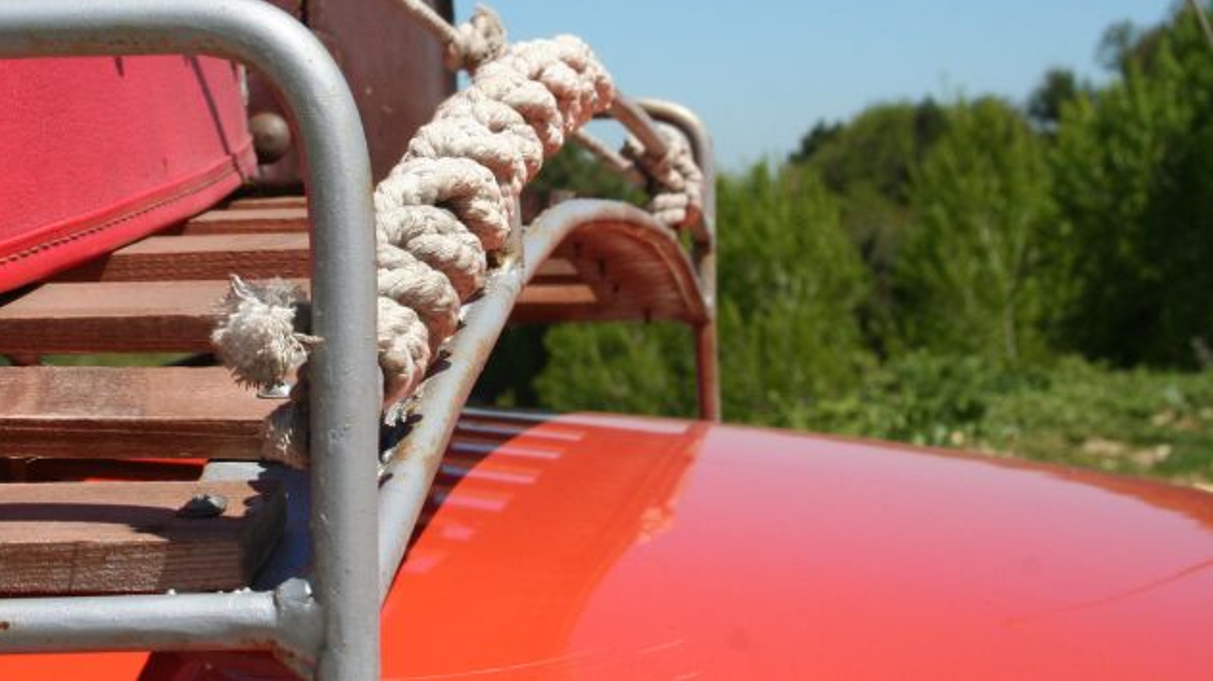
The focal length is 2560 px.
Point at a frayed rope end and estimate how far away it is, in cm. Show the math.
Position in the image: (261, 332)
Edges: (256, 282), (265, 386)
Apparent size = √((265 - 256)² + (386 - 282)²) = 104 px
True size ≈ 3.8 cm
Depth = focal length × true size / apparent size = 2560 × 3.8 / 104 = 93.5 cm
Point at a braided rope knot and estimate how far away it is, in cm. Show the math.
Position in the image: (436, 211)
Edges: (275, 422), (582, 43)
Apparent size = √((582 - 275)² + (422 - 43)²) = 488 px
True size ≈ 20.3 cm
Depth = focal length × true size / apparent size = 2560 × 20.3 / 488 = 106.5 cm
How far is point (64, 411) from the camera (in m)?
1.08
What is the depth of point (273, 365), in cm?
91.9
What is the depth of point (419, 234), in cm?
102.7
